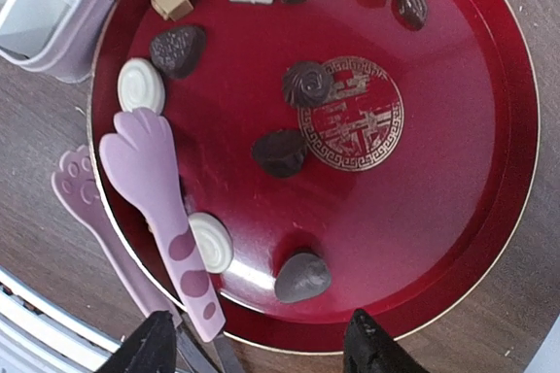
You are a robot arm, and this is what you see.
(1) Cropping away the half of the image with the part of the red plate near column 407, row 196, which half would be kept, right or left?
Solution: left
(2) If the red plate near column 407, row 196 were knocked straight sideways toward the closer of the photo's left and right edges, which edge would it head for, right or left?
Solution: right
